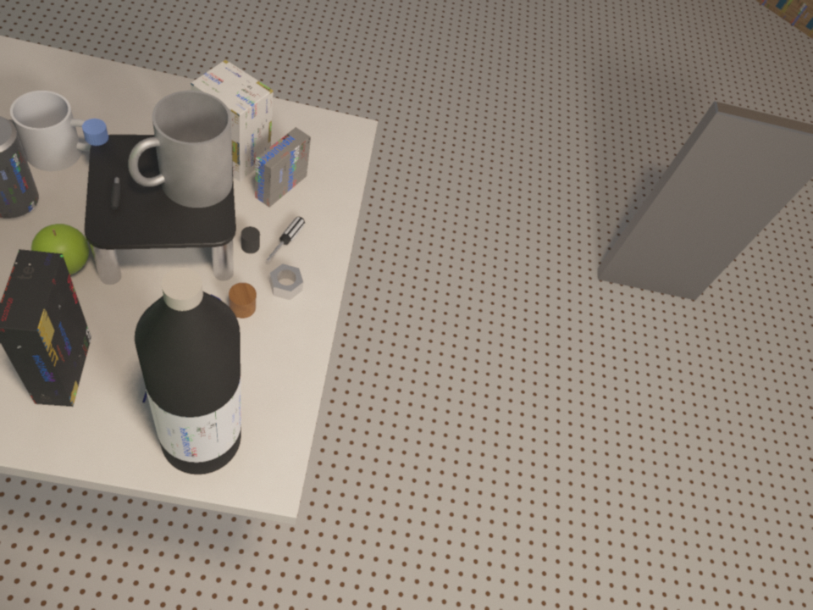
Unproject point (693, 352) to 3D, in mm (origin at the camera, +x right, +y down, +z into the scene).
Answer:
(870, 143, 2220)

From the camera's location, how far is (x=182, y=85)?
1.109 meters

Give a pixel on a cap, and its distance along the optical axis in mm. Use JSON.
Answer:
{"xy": [250, 240], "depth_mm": 946}

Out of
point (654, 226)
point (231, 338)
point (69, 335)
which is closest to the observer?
point (231, 338)

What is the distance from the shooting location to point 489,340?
6.912ft

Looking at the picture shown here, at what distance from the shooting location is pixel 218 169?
84.8 centimetres

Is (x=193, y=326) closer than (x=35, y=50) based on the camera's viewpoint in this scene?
Yes

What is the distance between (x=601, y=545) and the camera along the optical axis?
6.035ft

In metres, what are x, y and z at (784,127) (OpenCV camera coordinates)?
(0.897, -0.421, 1.736)

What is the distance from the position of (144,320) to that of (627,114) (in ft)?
8.233

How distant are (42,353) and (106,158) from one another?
0.969 feet

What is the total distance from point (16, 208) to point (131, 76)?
0.980 feet

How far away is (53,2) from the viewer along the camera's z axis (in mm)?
2518

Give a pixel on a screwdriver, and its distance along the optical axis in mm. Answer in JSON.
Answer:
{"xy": [288, 235], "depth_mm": 977}

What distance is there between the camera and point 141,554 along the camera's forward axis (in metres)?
1.630

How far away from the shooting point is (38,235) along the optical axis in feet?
2.830

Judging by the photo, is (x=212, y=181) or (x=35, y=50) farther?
(x=35, y=50)

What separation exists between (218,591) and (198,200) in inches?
42.37

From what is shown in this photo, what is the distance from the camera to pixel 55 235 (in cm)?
86.0
